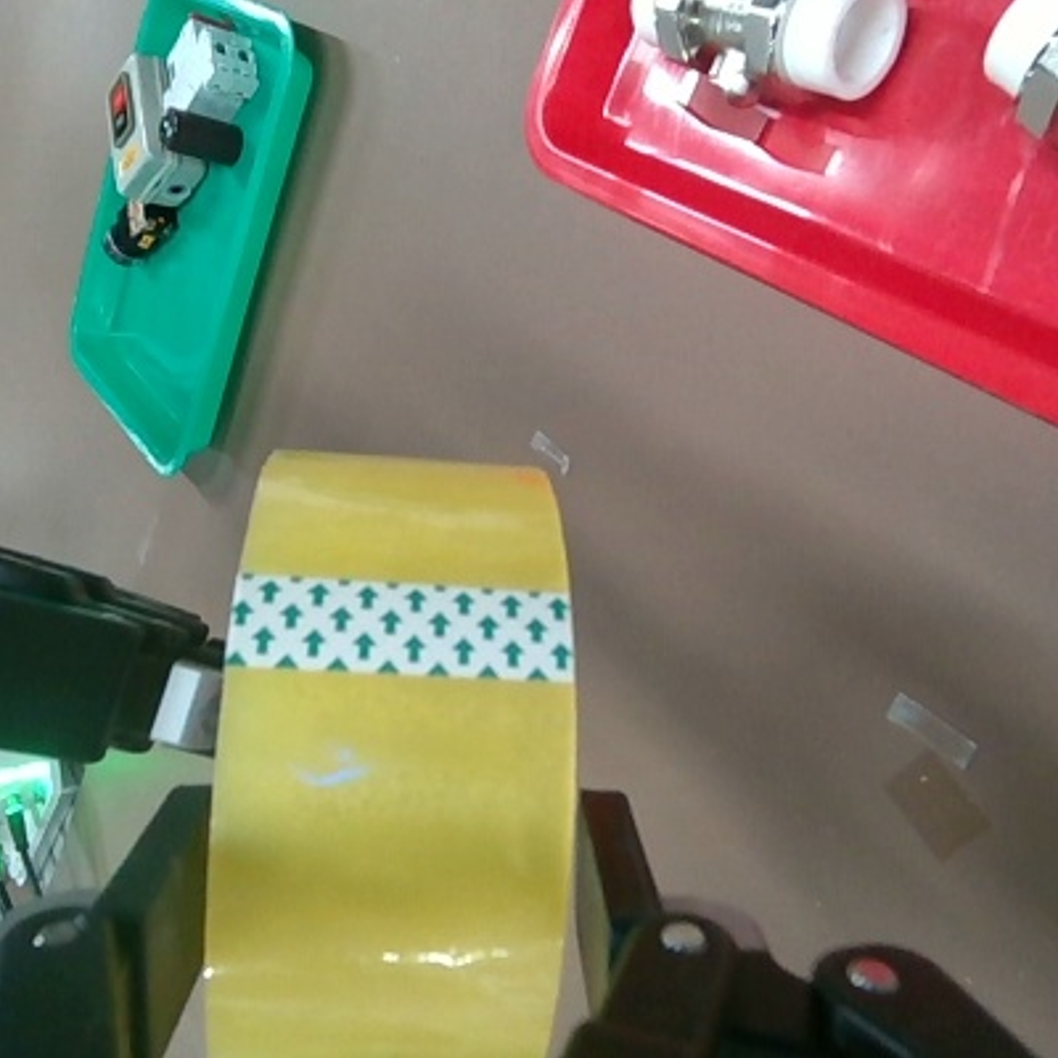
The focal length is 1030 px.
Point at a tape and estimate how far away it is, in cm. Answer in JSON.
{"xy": [398, 723], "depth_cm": 13.5}
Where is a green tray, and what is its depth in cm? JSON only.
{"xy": [157, 326], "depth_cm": 83.4}
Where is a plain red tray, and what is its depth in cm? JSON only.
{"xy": [903, 207], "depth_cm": 36.2}
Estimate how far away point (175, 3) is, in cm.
78.6
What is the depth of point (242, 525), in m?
0.72
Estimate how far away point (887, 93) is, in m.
0.37
